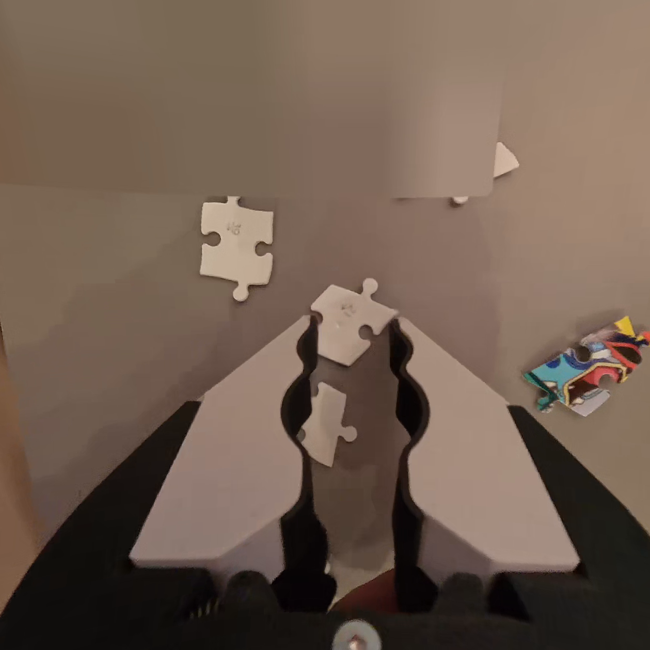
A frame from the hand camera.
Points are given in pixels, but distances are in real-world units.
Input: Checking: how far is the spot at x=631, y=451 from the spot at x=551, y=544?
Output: 0.110 m
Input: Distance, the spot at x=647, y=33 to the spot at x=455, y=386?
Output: 0.145 m
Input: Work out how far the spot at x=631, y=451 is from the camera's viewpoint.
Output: 0.139 m
